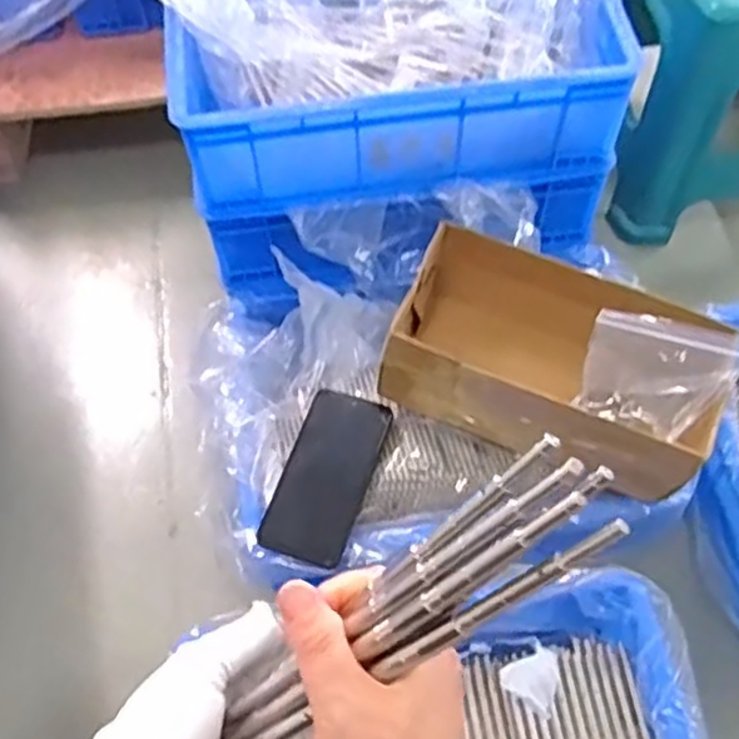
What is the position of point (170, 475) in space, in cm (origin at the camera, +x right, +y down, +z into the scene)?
(-22.0, 11.8, 90.5)

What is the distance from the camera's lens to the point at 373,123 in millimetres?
764

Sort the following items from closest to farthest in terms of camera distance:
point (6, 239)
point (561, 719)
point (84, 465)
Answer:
point (561, 719) < point (84, 465) < point (6, 239)

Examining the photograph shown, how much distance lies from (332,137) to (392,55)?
10.5 centimetres

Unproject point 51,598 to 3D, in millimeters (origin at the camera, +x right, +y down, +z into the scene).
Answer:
(-331, 239, 838)

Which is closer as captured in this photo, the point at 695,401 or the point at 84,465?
the point at 695,401

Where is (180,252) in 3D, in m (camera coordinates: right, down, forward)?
(-0.240, -0.145, 1.082)

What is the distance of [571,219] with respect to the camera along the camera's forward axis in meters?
0.893

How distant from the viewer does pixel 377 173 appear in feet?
2.647

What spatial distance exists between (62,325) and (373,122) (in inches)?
19.31

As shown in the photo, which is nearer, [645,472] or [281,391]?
[645,472]

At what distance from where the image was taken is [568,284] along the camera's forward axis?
790mm

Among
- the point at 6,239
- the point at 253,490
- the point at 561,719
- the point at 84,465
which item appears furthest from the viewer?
the point at 6,239

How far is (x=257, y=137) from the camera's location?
758 millimetres

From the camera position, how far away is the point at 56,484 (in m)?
0.909

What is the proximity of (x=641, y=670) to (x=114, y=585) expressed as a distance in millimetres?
523

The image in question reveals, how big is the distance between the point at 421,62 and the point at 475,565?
64.0 cm

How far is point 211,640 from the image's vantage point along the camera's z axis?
1.167 ft

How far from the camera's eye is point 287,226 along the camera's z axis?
83.2cm

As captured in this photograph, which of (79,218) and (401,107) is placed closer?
(401,107)

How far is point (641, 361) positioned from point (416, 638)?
44.3 cm

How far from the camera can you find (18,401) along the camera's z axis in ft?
3.162

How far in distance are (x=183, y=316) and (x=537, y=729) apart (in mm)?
637
